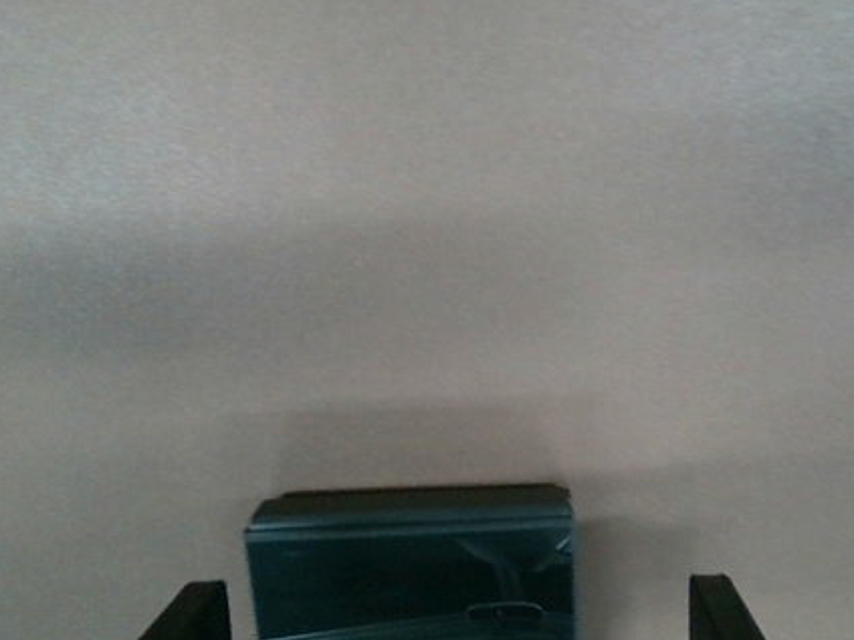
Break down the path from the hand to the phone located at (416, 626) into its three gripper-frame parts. 0.8 centimeters to the left, 0.4 centimeters down and 0.7 centimeters back.
